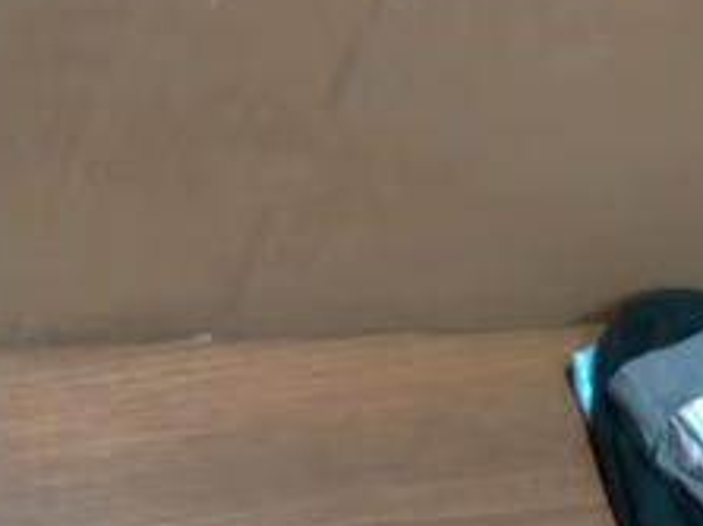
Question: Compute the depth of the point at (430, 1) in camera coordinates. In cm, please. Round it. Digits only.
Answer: 57

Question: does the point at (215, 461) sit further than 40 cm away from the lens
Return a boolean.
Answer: True

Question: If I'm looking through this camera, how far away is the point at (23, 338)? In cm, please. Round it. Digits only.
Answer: 62

